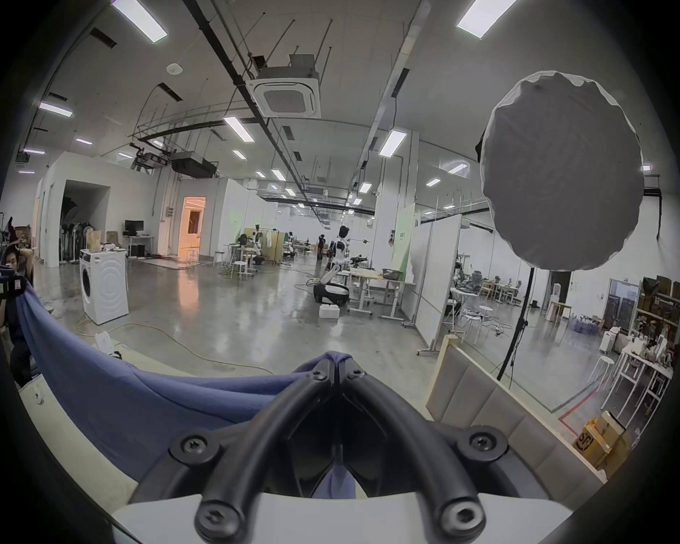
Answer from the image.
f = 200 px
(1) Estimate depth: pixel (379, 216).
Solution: 5.53 m
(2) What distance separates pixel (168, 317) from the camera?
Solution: 2.13 m
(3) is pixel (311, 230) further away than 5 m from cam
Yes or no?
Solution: yes
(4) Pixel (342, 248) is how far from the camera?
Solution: 3.85 m
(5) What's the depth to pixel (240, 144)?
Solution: 5.46 m
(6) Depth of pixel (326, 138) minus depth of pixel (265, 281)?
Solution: 0.82 m
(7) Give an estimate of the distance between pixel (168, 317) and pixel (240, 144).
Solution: 6.00 m
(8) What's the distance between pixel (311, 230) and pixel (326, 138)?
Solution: 3.22 m
